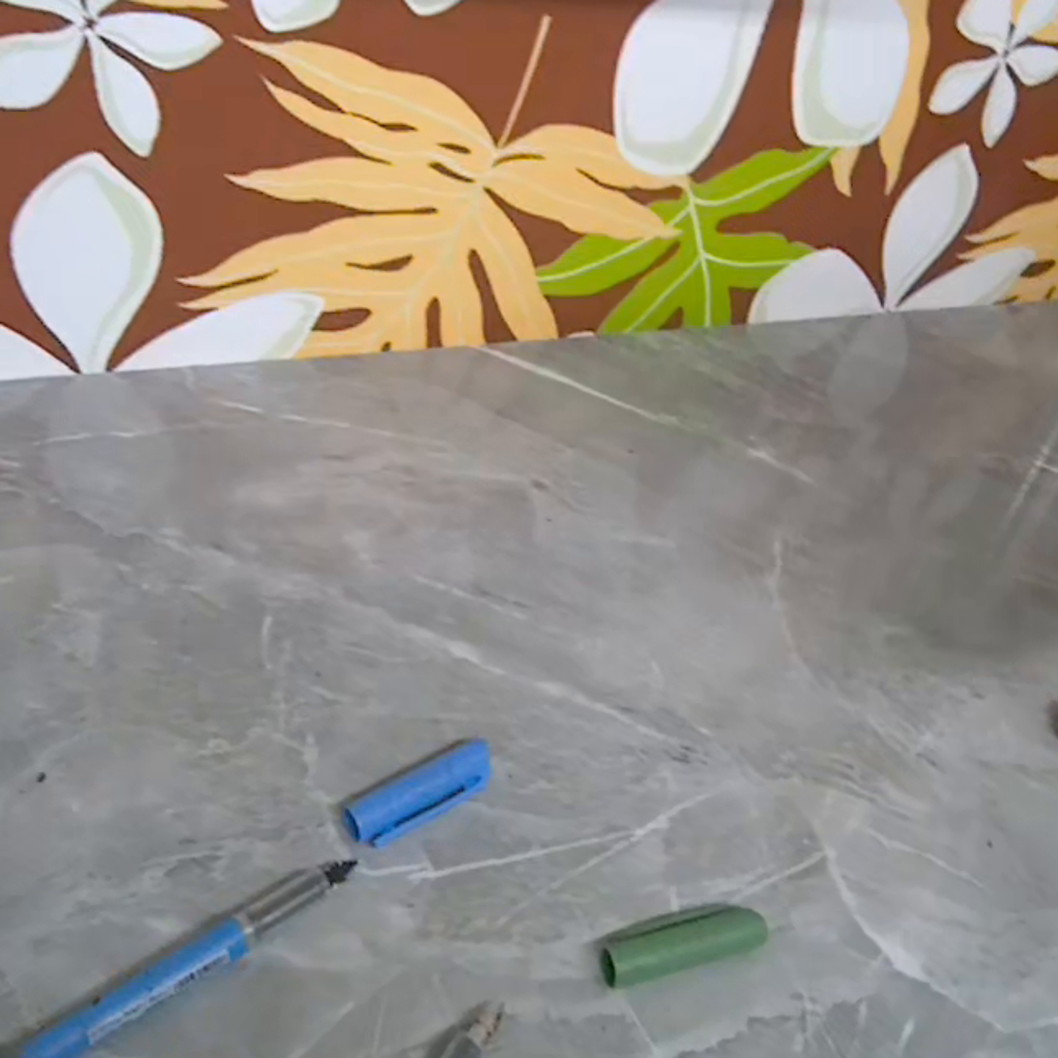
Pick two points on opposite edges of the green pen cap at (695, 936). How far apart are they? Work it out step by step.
Physical size ≈ 6.0 cm
Opposite edges: (600, 966), (763, 916)
Apparent size = √((763 − 600)² + (966 − 916)²) = 170 px
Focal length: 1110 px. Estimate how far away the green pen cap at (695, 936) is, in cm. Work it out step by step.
Distance from the camera = focal length × physical size ÷ apparent size = 1110 × 6.0 ÷ 170 = 39.2 cm
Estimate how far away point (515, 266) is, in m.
0.608
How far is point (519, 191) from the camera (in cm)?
58.0
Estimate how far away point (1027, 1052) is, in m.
0.371
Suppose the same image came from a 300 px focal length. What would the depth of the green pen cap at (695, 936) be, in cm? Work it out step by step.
Distance from the camera = focal length × physical size ÷ apparent size = 300 × 6.0 ÷ 170 = 10.6 cm
